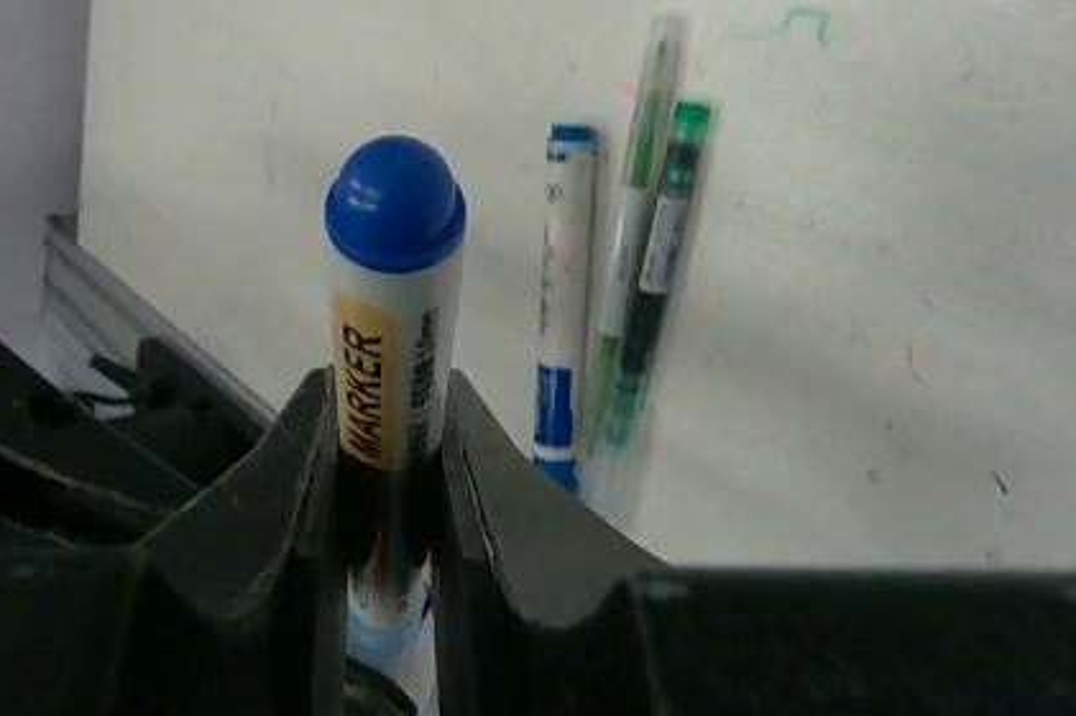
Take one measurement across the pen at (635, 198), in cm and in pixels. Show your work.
True span ≈ 14.4 cm
Edge pixels: (586, 456), (670, 16)
Span in the image = √((670 - 586)² + (456 - 16)²) = 448 px
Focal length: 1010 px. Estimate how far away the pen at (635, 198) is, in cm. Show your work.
Distance = focal length · true span / span in the image = 1010 · 14.4 / 448 = 32.5 cm
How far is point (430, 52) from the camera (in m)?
0.397
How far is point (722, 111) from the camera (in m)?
0.292
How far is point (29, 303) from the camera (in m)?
0.772
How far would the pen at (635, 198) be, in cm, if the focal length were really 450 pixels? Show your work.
Distance = focal length · true span / span in the image = 450 · 14.4 / 448 = 14.5 cm
